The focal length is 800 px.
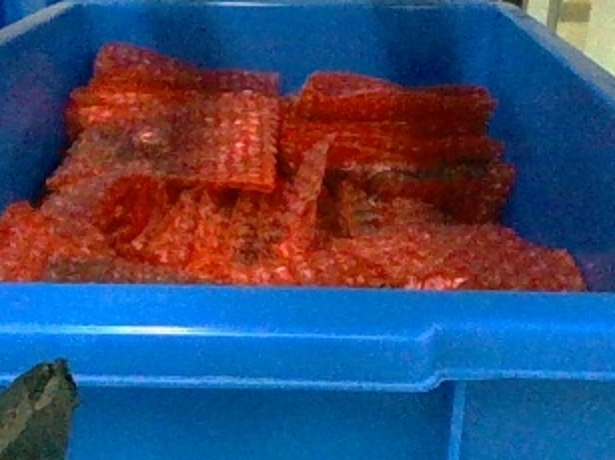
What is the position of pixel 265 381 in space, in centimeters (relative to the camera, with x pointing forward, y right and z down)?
(18.5, -1.0, 3.5)

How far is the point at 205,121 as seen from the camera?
54.2 centimetres

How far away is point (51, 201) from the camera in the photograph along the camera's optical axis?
17.62 inches

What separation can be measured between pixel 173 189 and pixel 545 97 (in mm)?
223

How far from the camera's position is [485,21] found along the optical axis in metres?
0.62

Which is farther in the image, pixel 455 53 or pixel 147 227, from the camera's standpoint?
pixel 455 53

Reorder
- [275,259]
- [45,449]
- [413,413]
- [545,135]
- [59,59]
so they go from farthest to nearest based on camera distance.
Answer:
[59,59]
[545,135]
[275,259]
[413,413]
[45,449]

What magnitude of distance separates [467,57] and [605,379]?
0.48m

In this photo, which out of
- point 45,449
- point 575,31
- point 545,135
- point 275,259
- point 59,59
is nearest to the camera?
point 45,449

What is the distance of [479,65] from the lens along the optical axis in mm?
624

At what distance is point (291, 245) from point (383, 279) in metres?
0.07

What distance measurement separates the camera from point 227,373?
0.19 metres

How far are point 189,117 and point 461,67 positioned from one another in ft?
0.76

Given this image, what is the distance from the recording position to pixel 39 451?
0.09 m

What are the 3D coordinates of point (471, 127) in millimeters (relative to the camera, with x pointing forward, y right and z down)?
(562, 116, -73)

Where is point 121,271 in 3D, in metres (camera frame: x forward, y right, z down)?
(0.355, -0.082, 0.018)

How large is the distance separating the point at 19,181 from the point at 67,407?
1.405ft

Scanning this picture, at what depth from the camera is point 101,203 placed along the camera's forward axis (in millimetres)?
420

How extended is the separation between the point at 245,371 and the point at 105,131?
0.40 meters

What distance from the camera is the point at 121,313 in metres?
0.19

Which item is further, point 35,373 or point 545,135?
point 545,135

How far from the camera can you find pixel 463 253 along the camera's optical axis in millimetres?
363

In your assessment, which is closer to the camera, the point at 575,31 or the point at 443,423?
the point at 443,423
